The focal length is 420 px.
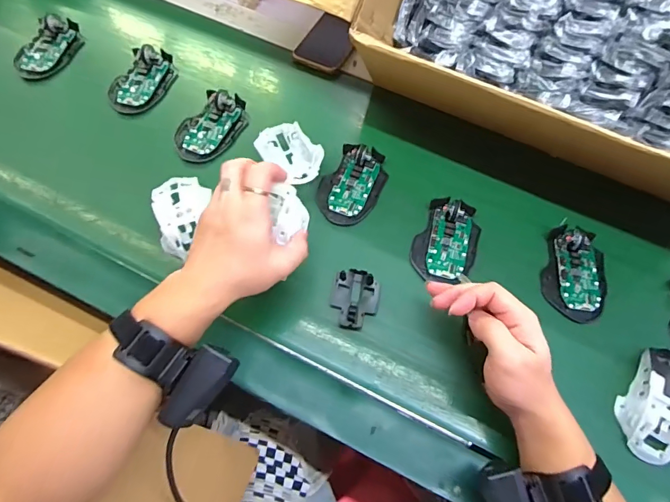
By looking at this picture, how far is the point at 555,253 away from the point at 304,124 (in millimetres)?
368

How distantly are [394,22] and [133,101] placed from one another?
37.1 centimetres

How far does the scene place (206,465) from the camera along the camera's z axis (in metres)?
0.442

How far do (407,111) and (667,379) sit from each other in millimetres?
443

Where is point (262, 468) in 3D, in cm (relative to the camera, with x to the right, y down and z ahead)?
(-9.4, 28.3, 55.1)

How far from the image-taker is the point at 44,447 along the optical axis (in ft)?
1.054

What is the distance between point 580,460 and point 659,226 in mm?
390

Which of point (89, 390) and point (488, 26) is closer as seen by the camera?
point (89, 390)

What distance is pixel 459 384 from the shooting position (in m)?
0.429

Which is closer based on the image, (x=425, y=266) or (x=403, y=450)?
(x=403, y=450)

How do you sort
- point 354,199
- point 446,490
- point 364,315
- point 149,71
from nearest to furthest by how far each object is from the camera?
point 446,490, point 364,315, point 354,199, point 149,71

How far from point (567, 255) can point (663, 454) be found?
0.218 meters

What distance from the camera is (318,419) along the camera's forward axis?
420 millimetres

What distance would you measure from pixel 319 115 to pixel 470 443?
1.502 ft

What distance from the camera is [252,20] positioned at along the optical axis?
672 millimetres

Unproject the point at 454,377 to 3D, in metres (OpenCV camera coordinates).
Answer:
(0.126, 0.133, 0.432)

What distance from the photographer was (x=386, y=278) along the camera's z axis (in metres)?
0.476

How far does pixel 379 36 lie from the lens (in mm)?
534

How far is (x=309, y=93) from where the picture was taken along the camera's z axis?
61.7cm

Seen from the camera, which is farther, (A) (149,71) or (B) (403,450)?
(A) (149,71)

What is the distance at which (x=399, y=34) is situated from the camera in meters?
0.563

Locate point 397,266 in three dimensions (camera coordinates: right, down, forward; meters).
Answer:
(0.073, 0.018, 0.484)

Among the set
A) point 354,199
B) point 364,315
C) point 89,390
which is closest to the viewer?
point 89,390
